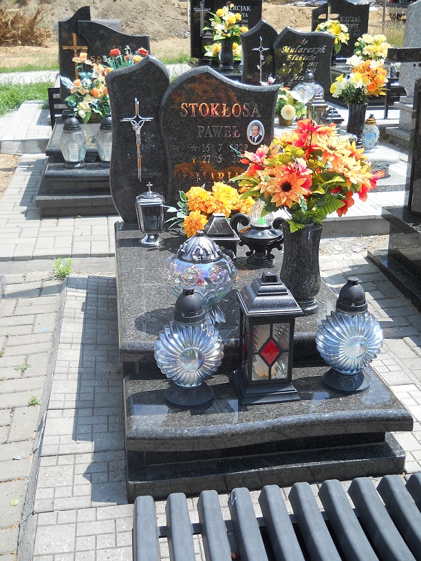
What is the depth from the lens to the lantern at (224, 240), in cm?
278.3
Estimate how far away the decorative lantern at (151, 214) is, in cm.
312.7
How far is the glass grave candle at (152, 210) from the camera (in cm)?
312.7
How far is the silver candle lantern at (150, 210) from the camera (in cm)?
312.7
